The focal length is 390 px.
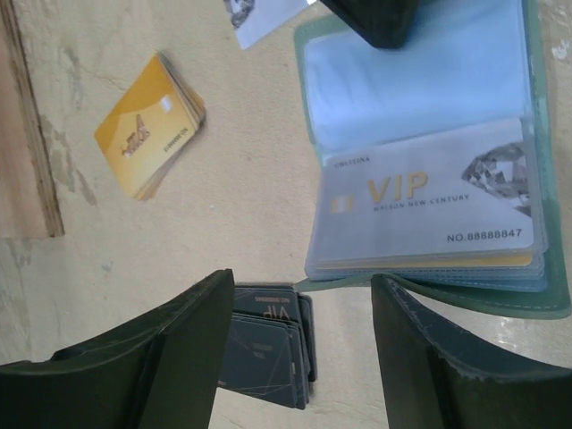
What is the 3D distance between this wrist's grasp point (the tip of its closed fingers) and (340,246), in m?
0.023

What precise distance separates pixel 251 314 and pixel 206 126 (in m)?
0.120

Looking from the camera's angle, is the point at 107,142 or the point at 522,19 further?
the point at 107,142

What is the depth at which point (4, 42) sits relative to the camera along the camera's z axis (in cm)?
31.9

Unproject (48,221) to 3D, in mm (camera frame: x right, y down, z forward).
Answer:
(-199, 6, 342)

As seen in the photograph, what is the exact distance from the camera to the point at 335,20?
0.180 meters

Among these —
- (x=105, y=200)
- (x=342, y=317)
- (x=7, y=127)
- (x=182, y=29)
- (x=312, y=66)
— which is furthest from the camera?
(x=7, y=127)

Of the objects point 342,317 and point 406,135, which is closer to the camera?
point 406,135

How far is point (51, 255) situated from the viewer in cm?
37.3

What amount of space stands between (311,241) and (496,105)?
0.094 meters

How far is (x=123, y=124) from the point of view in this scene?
0.877 ft

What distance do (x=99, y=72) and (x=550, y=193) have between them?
0.955 feet

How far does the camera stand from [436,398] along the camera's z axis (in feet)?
0.216

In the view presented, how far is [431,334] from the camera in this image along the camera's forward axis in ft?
0.272

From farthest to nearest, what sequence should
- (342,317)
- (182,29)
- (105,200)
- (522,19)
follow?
(105,200) > (182,29) > (342,317) > (522,19)

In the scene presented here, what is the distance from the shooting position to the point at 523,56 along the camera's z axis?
137mm

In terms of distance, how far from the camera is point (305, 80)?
0.189 m

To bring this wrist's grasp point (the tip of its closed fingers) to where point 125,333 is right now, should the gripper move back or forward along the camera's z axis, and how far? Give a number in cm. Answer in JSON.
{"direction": "back", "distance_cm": 6.1}

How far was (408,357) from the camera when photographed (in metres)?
0.086

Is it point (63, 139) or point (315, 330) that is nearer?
point (315, 330)

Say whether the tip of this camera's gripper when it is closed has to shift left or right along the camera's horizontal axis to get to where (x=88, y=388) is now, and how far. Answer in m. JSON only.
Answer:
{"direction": "left", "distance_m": 0.034}

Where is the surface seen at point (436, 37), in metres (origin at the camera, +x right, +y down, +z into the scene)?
(0.062, -0.072, 0.151)

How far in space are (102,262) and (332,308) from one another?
21.1 centimetres

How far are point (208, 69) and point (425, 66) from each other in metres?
0.131

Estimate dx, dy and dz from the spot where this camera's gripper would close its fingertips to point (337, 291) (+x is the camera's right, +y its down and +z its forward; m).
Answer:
(0.023, 0.018, 0.065)

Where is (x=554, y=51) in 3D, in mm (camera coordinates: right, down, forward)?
(104, -63, 138)
